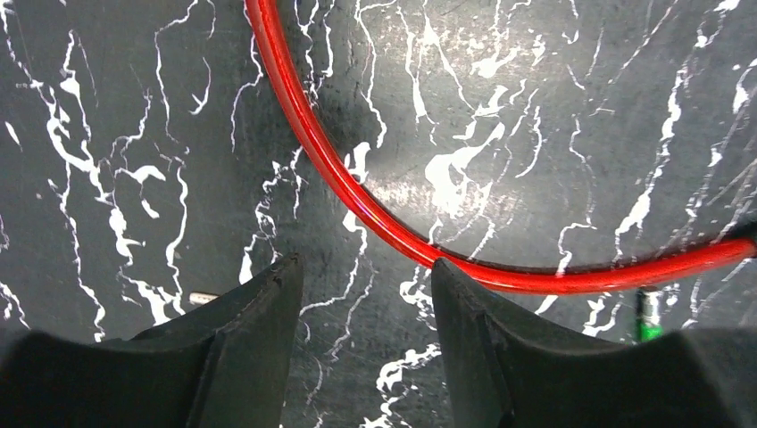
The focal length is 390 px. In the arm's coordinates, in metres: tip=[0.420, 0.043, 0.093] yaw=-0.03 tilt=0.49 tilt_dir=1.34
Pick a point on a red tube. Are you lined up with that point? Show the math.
Red tube: pixel (357, 192)
Going straight down, the gripper lands at: (354, 204)
Error right in the picture: about 0.002 m
Error up in the picture: about 0.007 m
Picture right, in the arm's axes = (cos(yaw), sin(yaw)) = (cos(-0.03), sin(-0.03)) = (1.000, -0.030)
Picture up, in the arm's axes = (-sin(yaw), cos(yaw)) = (0.030, 1.000)
Move = error right * picture right + error up * picture up = 0.002 * (1.000, -0.030) + 0.007 * (0.030, 1.000) = (0.002, 0.007) m
New position = tip + move = (0.420, 0.043) + (0.002, 0.007) = (0.422, 0.050) m
Distance to move = sqrt(0.002^2 + 0.007^2) = 0.007 m
Lined up (within 0.02 m)? 0.007 < 0.02, so yes
